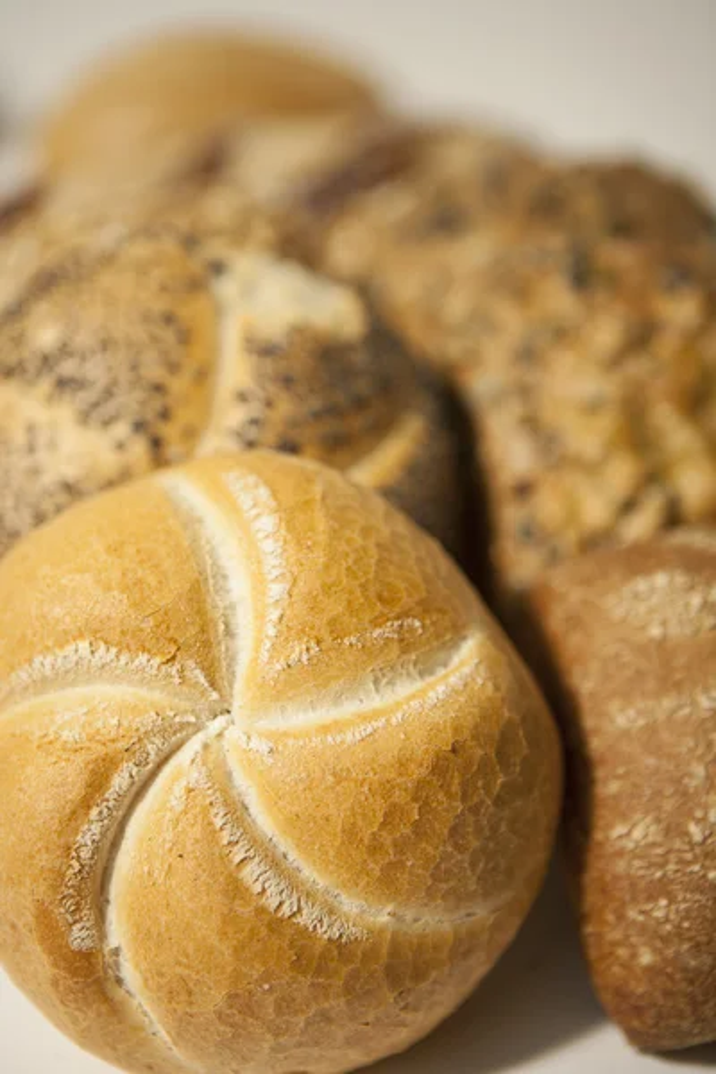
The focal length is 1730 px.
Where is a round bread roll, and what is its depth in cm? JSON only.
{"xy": [187, 99], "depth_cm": 47.1}
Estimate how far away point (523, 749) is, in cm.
28.9
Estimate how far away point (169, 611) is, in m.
0.281
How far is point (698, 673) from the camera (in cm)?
29.8
